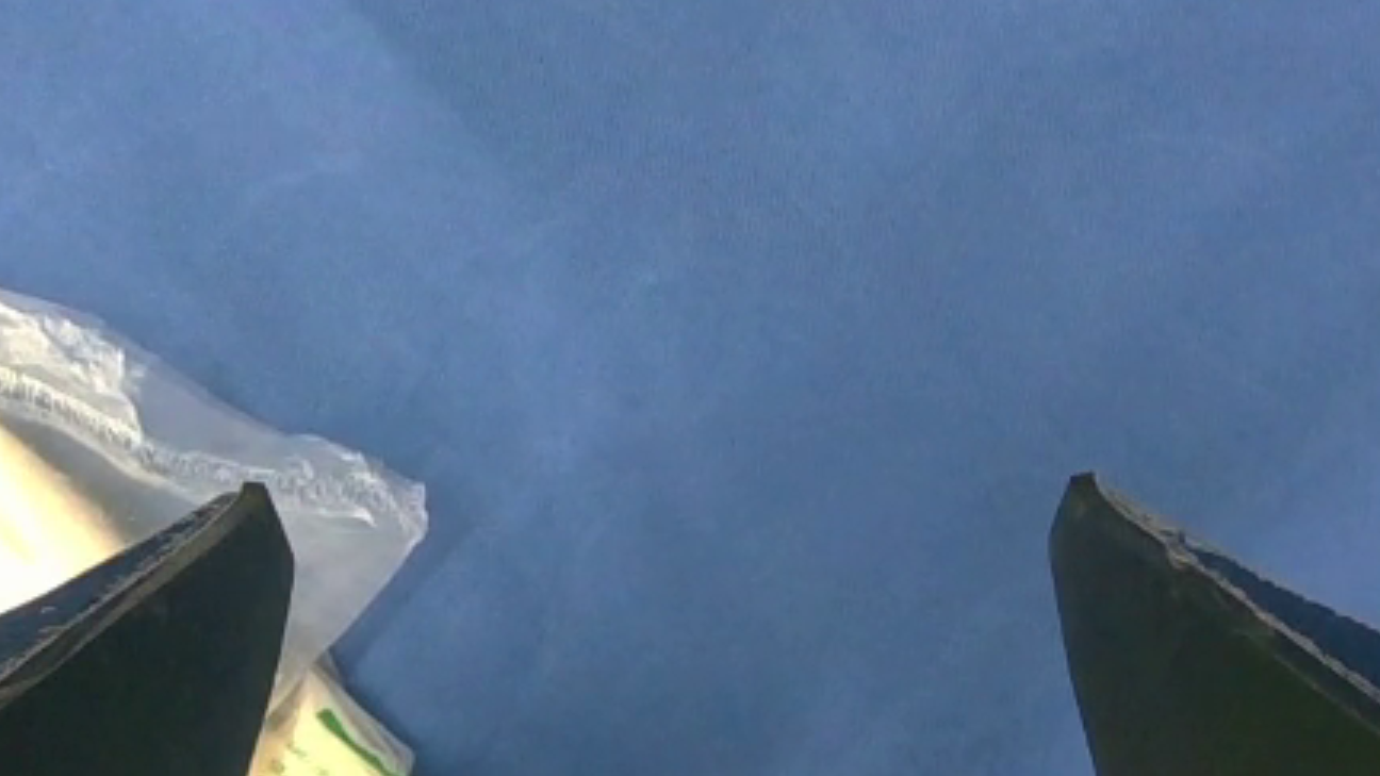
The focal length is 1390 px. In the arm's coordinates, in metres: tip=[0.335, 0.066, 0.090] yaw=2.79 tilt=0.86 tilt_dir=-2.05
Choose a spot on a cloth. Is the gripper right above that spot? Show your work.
Cloth: pixel (803, 65)
Where the gripper would land: (603, 451)
Gap right in the picture ≈ 0.033 m
Gap up in the picture ≈ 0.063 m
Picture right, in the arm's axes = (cos(yaw), sin(yaw)) = (cos(2.79), sin(2.79)) = (-0.939, 0.344)
Picture up, in the arm's axes = (-sin(yaw), cos(yaw)) = (-0.344, -0.939)
Move = gap right × picture right + gap up × picture up = 0.033 × (-0.939, 0.344) + 0.063 × (-0.344, -0.939) = (-0.053, -0.048) m
Target = tip + move = (0.335, 0.066) + (-0.053, -0.048) = (0.282, 0.018) m
Length of the move = √((-0.053)² + (-0.048)²) = 0.072 m
Lined up (within 0.02 m)? 0.072 ≥ 0.02, so no
